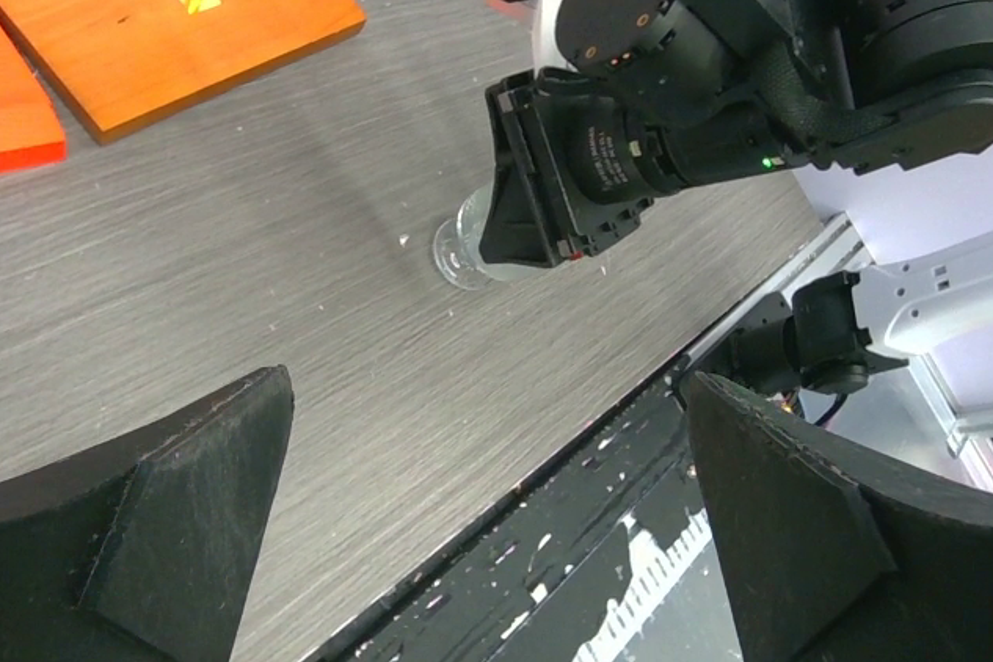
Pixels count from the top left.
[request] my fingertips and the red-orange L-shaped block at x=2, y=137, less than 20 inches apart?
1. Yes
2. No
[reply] 1
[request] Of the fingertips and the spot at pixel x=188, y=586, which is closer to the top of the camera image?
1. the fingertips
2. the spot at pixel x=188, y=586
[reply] 1
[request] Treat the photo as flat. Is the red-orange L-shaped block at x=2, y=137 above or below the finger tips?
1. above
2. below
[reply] 1
